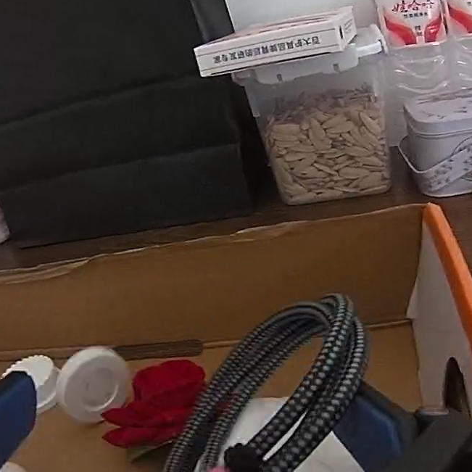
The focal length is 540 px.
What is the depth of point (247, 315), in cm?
29.3
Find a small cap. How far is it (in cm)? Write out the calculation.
Pixel: (93, 379)
Edge pixels: (65, 411), (120, 357)
Size in the image = √((120 − 65)² + (411 − 357)²) = 77 px
Actual size ≈ 4.0 cm
Depth = focal length × actual size / size in the image = 540 × 4.0 / 77 = 28.1 cm
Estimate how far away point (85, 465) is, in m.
0.255
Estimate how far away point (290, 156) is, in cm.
42.1
